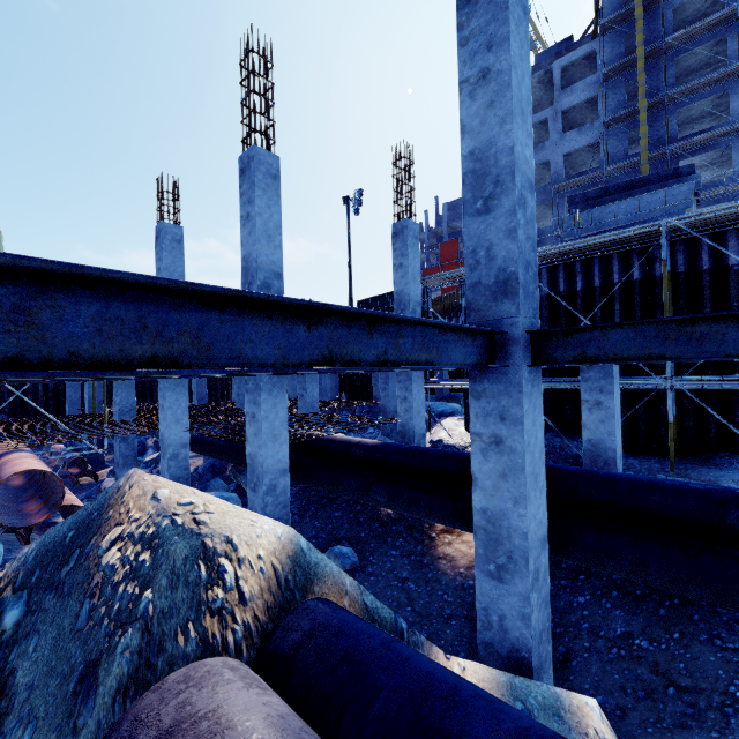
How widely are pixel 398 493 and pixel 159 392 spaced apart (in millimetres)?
7784

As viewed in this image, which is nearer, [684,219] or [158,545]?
[158,545]

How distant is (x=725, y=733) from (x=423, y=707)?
4.25 metres

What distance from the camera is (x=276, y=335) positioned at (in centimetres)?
197

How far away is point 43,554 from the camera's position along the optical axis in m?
3.23

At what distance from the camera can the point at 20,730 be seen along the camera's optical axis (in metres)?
2.47

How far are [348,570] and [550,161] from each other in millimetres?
39658

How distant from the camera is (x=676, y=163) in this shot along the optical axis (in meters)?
28.5

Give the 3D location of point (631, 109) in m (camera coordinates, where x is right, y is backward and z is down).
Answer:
(20.54, -29.02, -20.45)

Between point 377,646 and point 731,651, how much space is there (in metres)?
4.90

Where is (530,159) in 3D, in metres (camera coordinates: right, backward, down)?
(1.83, -4.19, -2.38)

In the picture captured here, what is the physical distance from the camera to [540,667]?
3951 millimetres

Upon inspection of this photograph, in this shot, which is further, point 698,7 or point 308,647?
point 698,7

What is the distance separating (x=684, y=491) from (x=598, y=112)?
1544 inches

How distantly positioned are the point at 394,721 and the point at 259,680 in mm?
749

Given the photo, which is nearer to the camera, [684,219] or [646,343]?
[646,343]

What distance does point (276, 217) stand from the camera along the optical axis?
756cm

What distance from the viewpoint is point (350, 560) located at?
820cm

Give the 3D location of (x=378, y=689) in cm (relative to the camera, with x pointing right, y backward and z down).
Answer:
(5, -212, 183)

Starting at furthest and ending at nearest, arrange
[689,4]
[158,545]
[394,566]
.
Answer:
[689,4] > [394,566] > [158,545]

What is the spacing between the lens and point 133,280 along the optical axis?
1370 millimetres

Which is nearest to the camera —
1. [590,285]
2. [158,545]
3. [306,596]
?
[158,545]

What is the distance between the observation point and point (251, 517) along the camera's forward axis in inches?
131
